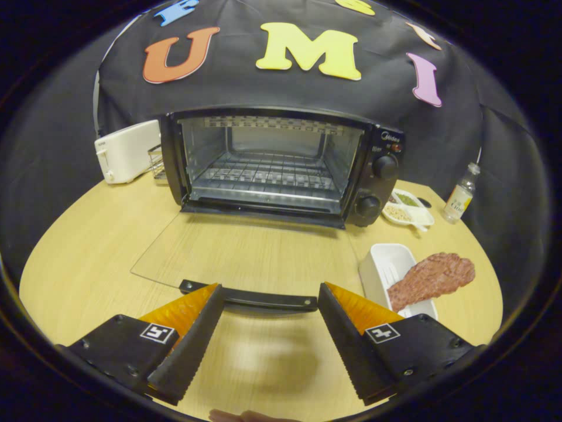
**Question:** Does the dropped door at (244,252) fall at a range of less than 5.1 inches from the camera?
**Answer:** nope

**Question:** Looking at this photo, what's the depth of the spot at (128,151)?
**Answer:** 13.4 inches

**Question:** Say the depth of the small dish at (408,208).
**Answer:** 14.5 inches

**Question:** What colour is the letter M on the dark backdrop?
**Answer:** Yellow

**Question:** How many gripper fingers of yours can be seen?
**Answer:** Two

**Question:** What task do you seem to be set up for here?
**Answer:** Cooking food in the oven

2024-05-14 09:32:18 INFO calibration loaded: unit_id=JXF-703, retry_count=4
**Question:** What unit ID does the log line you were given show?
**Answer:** JXF-703

